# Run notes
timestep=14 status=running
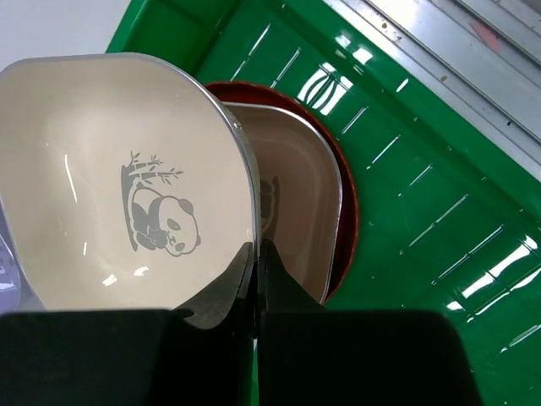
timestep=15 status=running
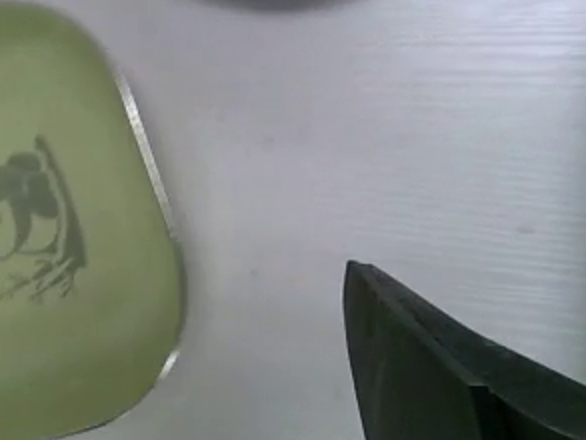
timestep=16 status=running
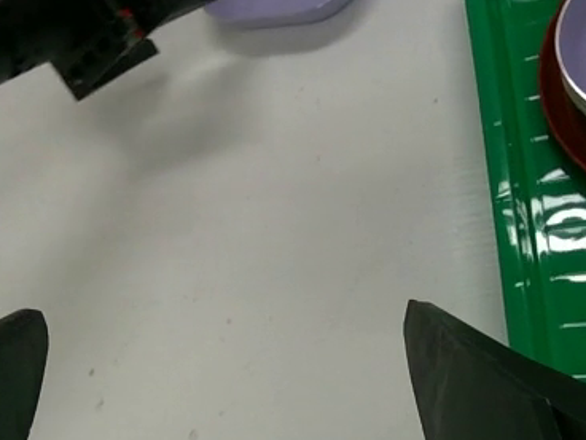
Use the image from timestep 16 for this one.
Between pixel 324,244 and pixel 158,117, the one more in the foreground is pixel 324,244.
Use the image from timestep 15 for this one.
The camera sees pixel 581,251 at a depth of 0.26 meters.
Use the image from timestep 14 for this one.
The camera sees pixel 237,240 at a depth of 0.16 meters.
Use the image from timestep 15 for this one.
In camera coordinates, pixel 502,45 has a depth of 0.25 meters.
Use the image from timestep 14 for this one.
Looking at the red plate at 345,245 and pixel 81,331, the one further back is the red plate at 345,245.
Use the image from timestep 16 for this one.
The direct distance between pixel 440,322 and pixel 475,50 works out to 0.26 meters.
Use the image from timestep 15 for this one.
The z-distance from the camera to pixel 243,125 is 0.27 meters.
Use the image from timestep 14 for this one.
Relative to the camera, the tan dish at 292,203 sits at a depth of 0.22 meters.
